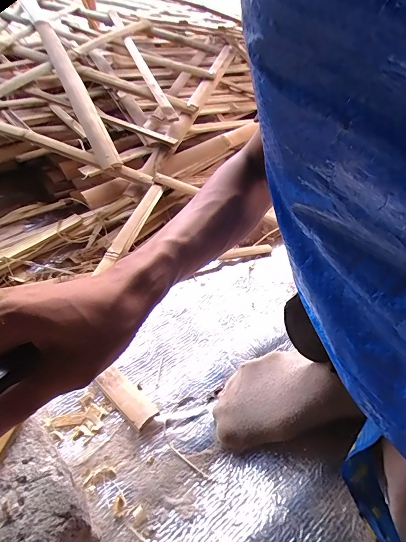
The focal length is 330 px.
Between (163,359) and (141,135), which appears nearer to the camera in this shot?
(163,359)

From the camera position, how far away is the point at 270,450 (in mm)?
351

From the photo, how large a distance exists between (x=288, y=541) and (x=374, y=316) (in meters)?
0.221

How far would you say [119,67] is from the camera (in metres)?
0.754

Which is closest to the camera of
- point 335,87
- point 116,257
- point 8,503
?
point 335,87

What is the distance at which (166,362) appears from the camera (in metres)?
0.415

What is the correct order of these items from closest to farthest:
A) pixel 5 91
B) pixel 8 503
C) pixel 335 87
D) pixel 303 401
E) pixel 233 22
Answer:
pixel 335 87, pixel 8 503, pixel 303 401, pixel 5 91, pixel 233 22

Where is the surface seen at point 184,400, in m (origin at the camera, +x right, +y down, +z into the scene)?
(-0.021, 0.150, 0.381)

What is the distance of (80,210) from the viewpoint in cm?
67.3

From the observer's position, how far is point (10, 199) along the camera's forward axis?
0.719 m

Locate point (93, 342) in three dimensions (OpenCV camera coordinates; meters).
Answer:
(-0.070, 0.046, 0.212)

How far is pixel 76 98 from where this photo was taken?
58.6 cm

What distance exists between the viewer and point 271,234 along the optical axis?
57.9cm

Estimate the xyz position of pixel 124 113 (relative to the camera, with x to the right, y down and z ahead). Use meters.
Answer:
(-0.167, -0.333, 0.700)

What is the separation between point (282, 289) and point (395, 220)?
0.358 metres

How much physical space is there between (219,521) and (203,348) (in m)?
0.183

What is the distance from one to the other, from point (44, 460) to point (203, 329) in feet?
0.797

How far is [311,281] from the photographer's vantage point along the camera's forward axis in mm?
244

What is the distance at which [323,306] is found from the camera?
239 millimetres

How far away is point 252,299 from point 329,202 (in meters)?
0.316

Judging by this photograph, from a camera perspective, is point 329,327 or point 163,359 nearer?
point 329,327

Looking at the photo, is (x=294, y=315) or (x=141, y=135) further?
(x=141, y=135)

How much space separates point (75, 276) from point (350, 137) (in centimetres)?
44.8
